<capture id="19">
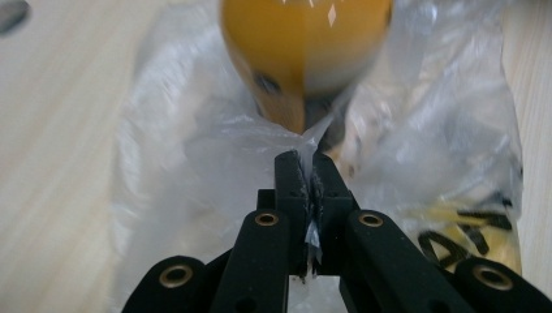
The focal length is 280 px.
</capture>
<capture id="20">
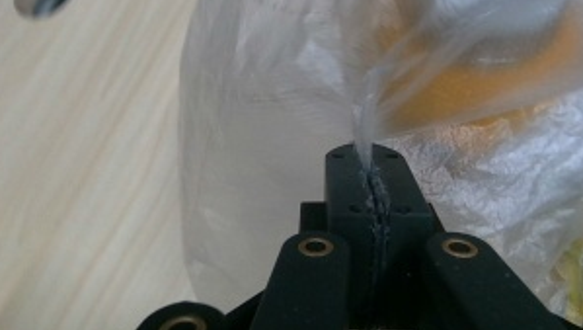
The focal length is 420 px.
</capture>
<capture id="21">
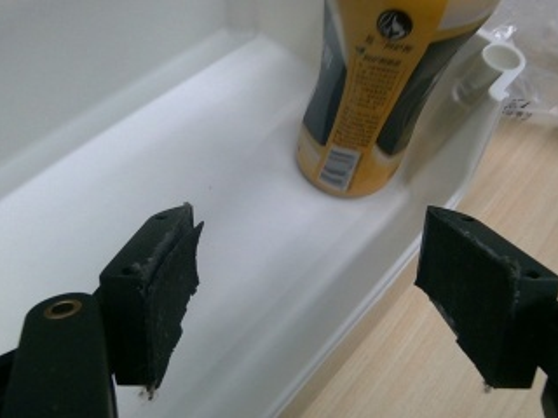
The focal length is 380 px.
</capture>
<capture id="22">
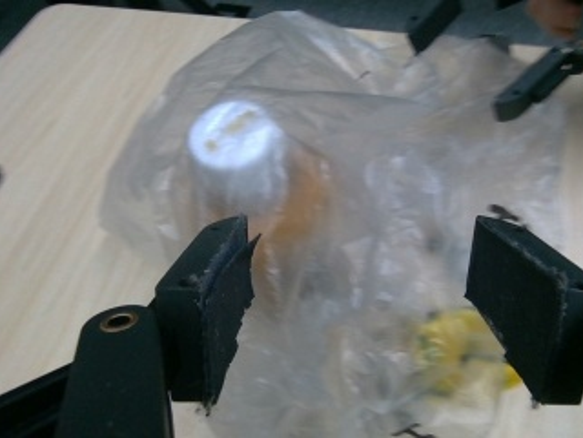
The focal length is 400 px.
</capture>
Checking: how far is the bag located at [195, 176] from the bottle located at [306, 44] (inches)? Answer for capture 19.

Roughly 5.3 in in a straight line.

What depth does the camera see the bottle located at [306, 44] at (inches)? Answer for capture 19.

Its depth is about 3.2 in.

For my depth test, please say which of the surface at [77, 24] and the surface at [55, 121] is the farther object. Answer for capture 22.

The surface at [77, 24] is the farther one.

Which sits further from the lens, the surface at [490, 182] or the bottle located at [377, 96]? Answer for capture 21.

The farther one is the surface at [490, 182].

